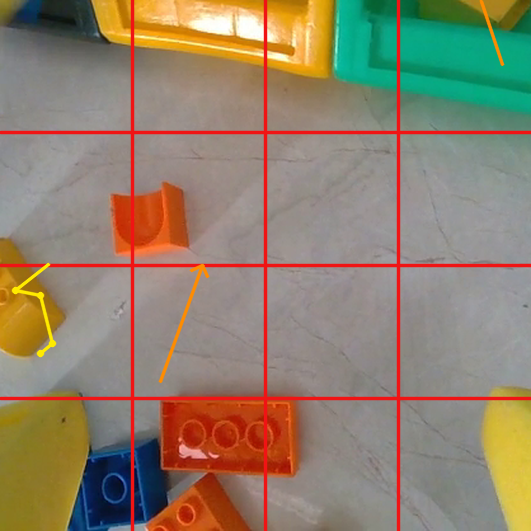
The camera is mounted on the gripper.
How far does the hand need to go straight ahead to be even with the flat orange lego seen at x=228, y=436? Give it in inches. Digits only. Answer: 4
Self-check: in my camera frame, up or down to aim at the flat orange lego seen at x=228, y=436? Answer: down
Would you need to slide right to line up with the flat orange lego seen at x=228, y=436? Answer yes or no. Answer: No.
